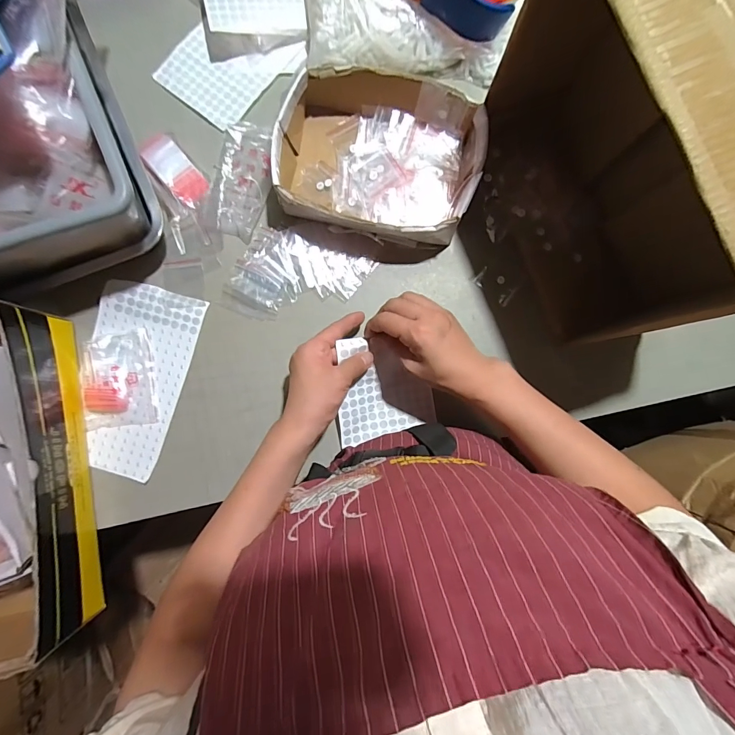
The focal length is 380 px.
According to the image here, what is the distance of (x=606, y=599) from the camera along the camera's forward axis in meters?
0.169

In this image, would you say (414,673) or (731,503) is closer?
(414,673)

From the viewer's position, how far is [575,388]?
488mm

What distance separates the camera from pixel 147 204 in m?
0.447

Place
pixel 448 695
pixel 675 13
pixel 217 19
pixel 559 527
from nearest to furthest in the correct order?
1. pixel 448 695
2. pixel 559 527
3. pixel 675 13
4. pixel 217 19

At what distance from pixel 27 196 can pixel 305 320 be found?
0.293 m

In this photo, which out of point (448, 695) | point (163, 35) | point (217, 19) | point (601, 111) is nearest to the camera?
point (448, 695)

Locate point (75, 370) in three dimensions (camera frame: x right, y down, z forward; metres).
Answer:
(-0.356, 0.004, 0.467)

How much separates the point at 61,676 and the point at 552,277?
3.434ft

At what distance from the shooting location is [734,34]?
25.7 cm

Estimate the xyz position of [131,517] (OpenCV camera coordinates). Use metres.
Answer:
(-0.286, 0.182, 0.465)

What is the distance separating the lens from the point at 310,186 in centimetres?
49.7

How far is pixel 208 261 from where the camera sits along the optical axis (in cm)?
48.8

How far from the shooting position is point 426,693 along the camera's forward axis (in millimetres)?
149

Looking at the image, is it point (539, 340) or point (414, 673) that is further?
point (539, 340)

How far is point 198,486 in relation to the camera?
0.465 meters

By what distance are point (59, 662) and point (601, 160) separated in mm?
1150

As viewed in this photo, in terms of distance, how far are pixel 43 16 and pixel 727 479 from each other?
0.919m

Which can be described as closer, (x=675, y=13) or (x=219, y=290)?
(x=675, y=13)

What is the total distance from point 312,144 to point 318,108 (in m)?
0.044

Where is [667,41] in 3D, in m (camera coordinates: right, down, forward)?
(0.203, -0.220, 0.259)

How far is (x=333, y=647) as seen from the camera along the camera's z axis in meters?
0.177

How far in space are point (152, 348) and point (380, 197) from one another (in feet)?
1.124
